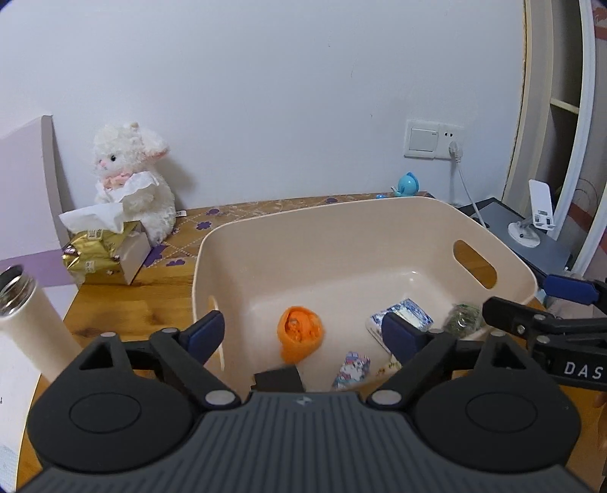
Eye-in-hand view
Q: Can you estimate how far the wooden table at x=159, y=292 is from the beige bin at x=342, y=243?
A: 0.26 m.
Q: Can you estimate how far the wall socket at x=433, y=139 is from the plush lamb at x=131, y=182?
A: 0.63 m.
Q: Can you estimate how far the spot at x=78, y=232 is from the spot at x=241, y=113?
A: 0.37 m.
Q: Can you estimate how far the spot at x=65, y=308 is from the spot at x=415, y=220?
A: 0.59 m.
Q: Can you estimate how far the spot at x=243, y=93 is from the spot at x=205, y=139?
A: 0.12 m.
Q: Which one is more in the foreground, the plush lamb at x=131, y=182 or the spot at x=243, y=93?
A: The plush lamb at x=131, y=182.
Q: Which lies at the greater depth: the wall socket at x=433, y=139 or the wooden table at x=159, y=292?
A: The wall socket.
